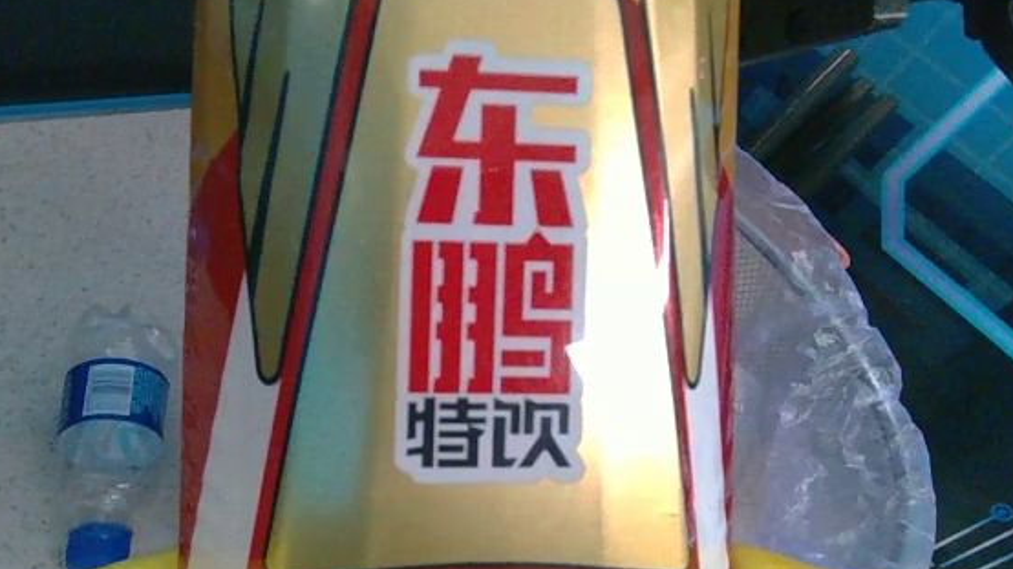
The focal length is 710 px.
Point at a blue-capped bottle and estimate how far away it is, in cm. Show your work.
Position in the image: (108, 445)
Edges: (58, 436), (163, 445)
Size in pixels = √((163 - 58)² + (445 - 436)²) = 105 px
True size ≈ 5.5 cm
Distance = focal length × true size / size in pixels = 710 × 5.5 / 105 = 37.2 cm
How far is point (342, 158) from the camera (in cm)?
6.7
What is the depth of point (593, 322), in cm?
6.8
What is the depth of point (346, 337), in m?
0.066
